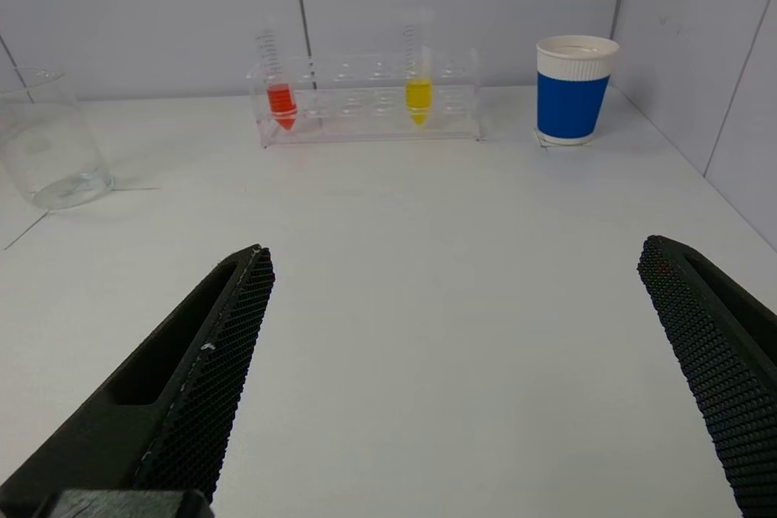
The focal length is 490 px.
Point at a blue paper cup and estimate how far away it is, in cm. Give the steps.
Position in the image: (576, 57)
Edges: (577, 35), (577, 144)
Size in the image = 144 - 35 = 109 px
Actual size ≈ 10.7 cm
Distance from the camera = focal length × actual size / size in the image = 490 × 10.7 / 109 = 48.1 cm
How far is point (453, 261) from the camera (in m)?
0.354
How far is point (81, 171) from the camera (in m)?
0.433
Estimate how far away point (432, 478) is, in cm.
22.4
